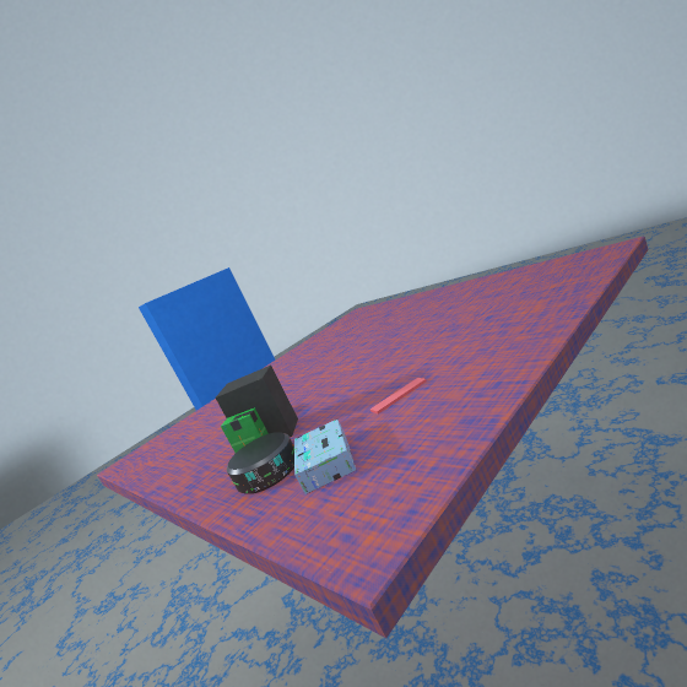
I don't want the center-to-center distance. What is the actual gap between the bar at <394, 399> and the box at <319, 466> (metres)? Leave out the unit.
0.053

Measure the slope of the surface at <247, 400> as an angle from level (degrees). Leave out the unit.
90

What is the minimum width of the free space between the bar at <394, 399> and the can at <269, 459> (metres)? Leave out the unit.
0.112

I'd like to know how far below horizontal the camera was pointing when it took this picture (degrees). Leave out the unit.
13

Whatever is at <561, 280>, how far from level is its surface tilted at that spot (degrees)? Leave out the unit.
0

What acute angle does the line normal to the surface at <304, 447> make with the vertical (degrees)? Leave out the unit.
0

